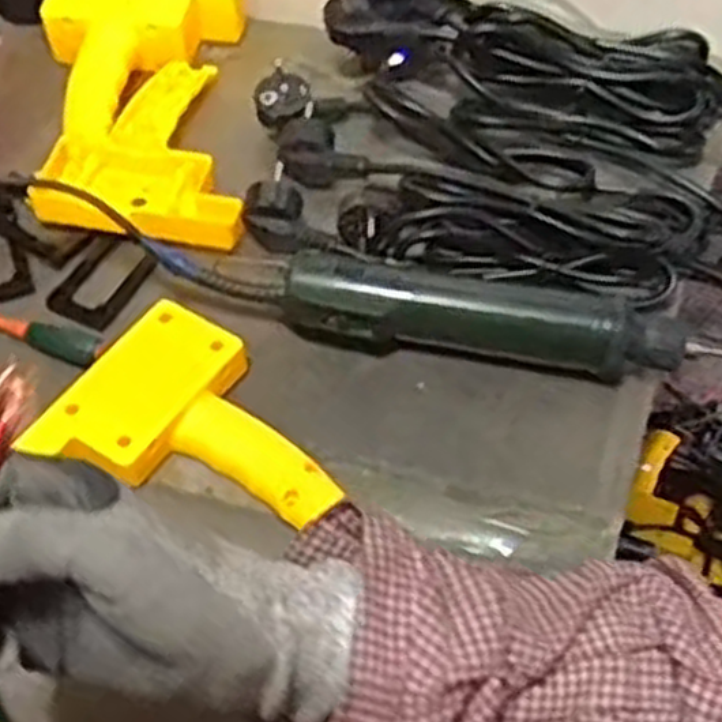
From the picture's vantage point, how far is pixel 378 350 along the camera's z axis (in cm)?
58.2

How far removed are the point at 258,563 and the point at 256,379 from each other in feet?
0.80

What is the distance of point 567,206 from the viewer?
0.61 metres

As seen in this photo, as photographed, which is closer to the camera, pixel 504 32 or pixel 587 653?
pixel 587 653

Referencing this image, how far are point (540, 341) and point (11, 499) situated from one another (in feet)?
1.04

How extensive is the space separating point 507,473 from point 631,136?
254 millimetres

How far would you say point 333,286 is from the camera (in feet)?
1.89

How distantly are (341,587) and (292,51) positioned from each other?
497mm

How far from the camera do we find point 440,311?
1.859 feet

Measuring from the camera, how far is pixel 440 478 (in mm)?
536

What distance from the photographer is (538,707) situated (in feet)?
1.24

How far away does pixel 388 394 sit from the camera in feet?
1.89

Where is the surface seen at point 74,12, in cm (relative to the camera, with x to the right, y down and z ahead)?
(-19.3, -23.1, 71.6)

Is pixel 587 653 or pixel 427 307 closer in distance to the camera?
pixel 587 653

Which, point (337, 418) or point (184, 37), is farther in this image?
point (184, 37)

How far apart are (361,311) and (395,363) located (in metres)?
0.04

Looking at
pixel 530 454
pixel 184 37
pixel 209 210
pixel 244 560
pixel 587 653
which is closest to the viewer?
pixel 244 560

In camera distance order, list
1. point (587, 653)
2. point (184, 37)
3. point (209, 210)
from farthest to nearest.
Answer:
point (184, 37)
point (209, 210)
point (587, 653)

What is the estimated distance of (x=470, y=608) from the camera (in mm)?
359

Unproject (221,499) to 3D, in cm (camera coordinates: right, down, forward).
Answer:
(-7.2, 7.2, 53.2)

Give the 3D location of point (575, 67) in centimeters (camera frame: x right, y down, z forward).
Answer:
(13.2, -18.0, 68.4)

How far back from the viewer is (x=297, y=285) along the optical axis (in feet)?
1.90

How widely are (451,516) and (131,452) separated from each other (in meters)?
0.17
